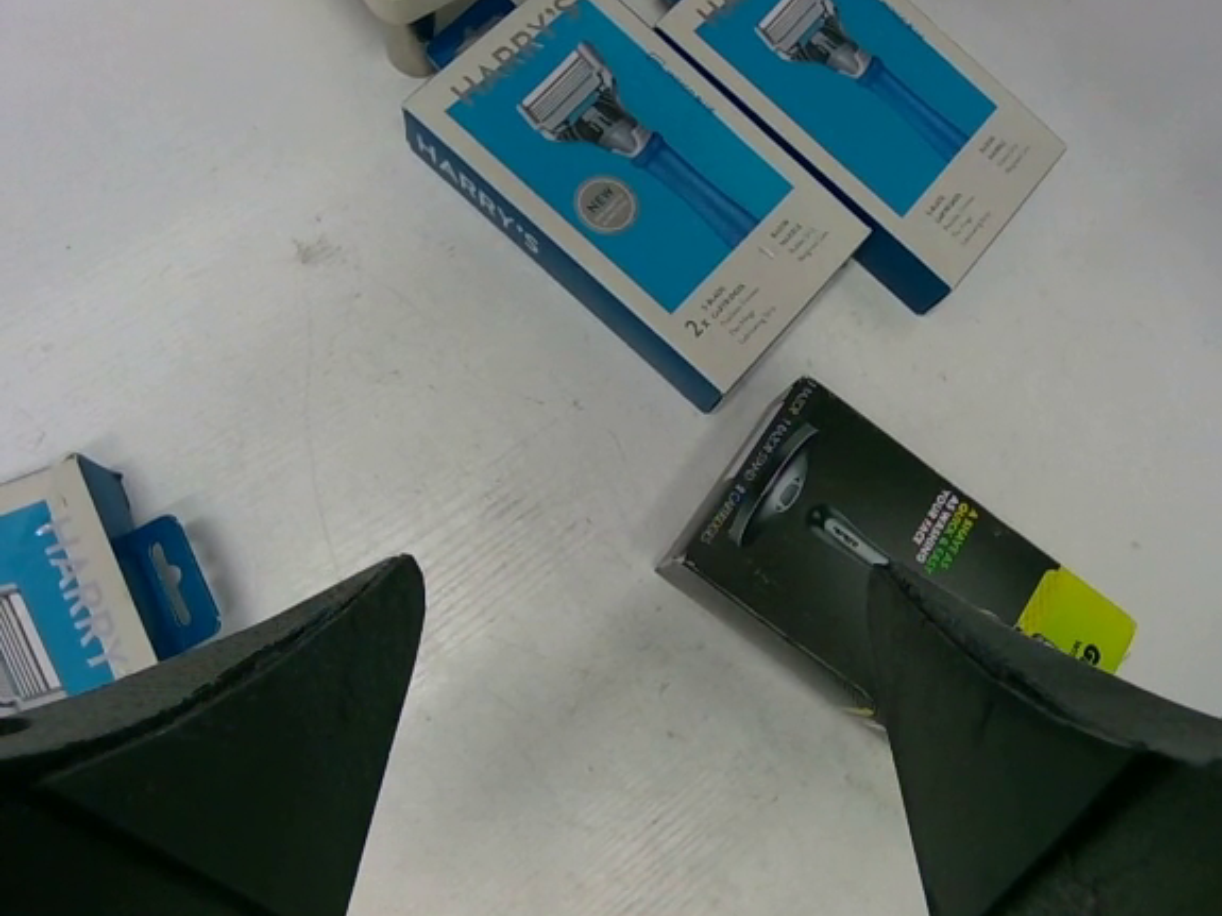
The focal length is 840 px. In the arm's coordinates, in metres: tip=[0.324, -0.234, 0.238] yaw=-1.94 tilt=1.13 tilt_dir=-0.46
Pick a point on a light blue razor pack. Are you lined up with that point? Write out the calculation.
Light blue razor pack: pixel (815, 43)
Going straight down, the gripper lands at: (566, 634)
Error right in the image: about 0.106 m
Error up in the image: about 0.284 m
Image right, in the arm's axes = (cos(yaw), sin(yaw)) = (cos(-1.94), sin(-1.94)) = (-0.361, -0.933)
Image up, in the arm's axes = (-sin(yaw), cos(yaw)) = (0.933, -0.361)
Move = error right * image right + error up * image up = 0.106 * (-0.361, -0.933) + 0.284 * (0.933, -0.361) = (0.227, -0.201) m
Target = tip + move = (0.324, -0.234) + (0.227, -0.201) = (0.551, -0.435) m
Distance to move = sqrt(0.227^2 + (-0.201)^2) = 0.303 m
Lined up (within 0.02 m)? 0.303 >= 0.02, so no
